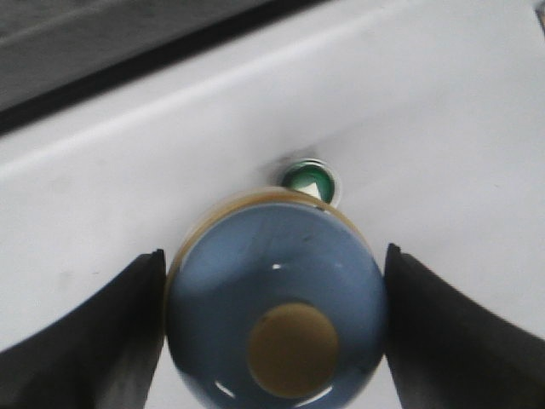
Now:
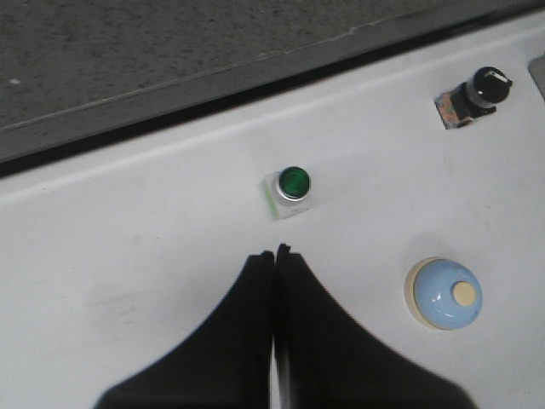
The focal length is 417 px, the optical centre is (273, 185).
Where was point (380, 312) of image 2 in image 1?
hidden
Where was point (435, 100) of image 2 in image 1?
[536, 8]
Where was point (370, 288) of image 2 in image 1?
hidden
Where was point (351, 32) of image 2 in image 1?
out of view
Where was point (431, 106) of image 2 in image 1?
[529, 18]
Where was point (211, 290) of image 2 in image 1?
hidden
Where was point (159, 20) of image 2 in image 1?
out of view
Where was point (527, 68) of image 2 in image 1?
out of view
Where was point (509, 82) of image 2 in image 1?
out of view
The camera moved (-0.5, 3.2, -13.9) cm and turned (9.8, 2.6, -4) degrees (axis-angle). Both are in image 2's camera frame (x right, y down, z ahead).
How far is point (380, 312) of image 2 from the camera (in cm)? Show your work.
Match in image 1: hidden, so can't triangulate
Depth: about 37.1 cm
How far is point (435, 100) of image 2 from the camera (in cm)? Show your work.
Match in image 1: (536, 8)
Lens distortion: small
Corrected for the turn = (536, 8) rotated by (-9.8, -2.6, 4) degrees = (506, 107)
Disparity in x = 506 - 435 = 71 px
Pixels from centre = 506 - 273 = 233 px
Depth = (focal length * move right - pixels from centre * move ahead) / disparity = (417 * (-0.5) - 233 * (-13.9)) / 71 = (-208.5 - (-3238.7)) / 71 = 3030.2 / 71 = 42.7 cm
